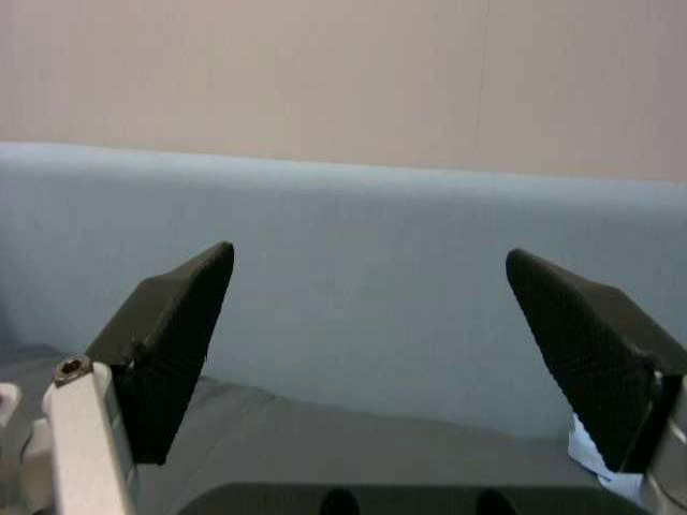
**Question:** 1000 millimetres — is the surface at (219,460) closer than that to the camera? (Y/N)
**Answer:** Y

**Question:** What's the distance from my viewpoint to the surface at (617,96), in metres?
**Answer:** The surface at (617,96) lies at roughly 0.63 metres from the camera.

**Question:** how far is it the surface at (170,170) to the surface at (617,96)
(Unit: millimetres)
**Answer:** The surface at (617,96) lies at a distance from the surface at (170,170) of about 875 millimetres.

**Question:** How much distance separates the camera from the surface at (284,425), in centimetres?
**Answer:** From the lens, the surface at (284,425) is about 66 centimetres away.

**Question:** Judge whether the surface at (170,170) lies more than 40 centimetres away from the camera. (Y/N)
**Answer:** Y

